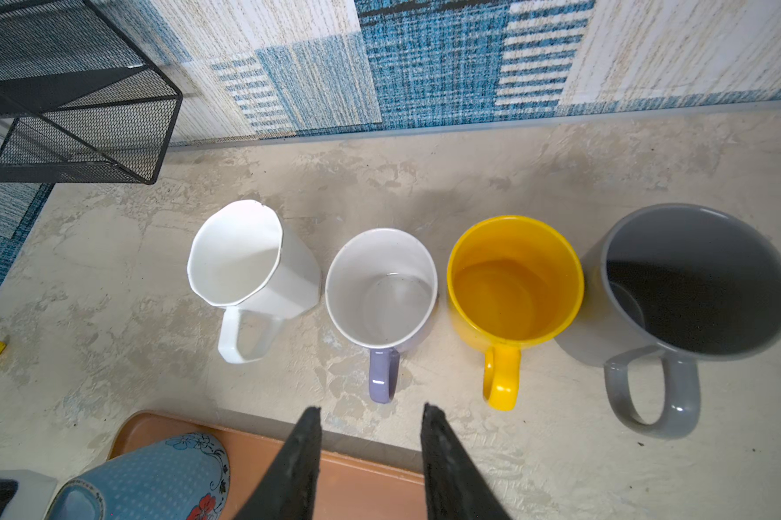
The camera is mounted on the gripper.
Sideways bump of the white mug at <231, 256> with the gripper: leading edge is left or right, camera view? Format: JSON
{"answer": "left"}
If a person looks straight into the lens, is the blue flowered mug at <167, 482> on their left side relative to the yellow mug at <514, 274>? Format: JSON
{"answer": "no"}
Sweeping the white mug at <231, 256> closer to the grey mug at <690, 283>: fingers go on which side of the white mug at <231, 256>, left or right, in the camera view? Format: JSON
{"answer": "left"}
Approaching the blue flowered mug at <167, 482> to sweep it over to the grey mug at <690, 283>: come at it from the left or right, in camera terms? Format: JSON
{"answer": "left"}
